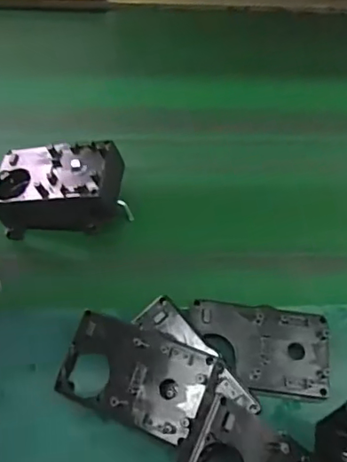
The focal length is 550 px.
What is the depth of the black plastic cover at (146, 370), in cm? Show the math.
Endpoints: (70, 345), (201, 403)
Real size ≈ 9.4 cm
Size in pixels = √((201 - 70)² + (403 - 345)²) = 143 px
Depth = focal length · real size / size in pixels = 550 · 9.4 / 143 = 36.2 cm
